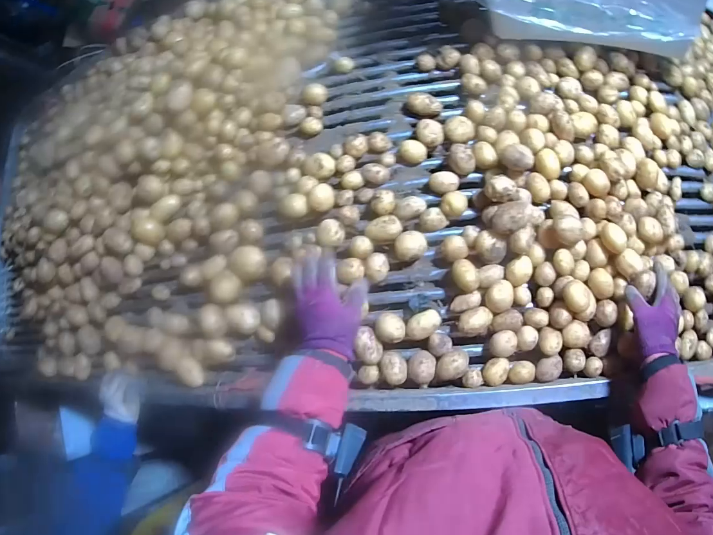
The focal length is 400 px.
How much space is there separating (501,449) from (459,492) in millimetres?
86

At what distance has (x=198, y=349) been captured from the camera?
65.9 centimetres

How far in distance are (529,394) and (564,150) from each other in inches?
14.62

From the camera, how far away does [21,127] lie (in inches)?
35.48

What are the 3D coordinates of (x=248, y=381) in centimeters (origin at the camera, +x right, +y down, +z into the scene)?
(-18.0, 19.3, 63.0)

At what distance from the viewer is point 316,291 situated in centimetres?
52.4

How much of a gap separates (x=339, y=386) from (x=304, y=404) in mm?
48

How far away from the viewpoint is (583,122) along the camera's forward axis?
54.2 cm

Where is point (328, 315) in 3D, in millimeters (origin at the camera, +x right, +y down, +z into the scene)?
(-35, 61, 496)

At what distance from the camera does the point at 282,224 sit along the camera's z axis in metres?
0.687

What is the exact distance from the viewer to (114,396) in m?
0.636

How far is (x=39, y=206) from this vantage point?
0.662m

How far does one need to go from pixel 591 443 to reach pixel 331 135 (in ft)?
2.007

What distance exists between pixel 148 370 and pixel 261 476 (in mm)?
496

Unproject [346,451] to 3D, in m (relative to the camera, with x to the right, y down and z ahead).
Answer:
(-0.006, 0.212, 0.426)

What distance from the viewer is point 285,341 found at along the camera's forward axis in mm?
607

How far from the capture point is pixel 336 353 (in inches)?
18.66
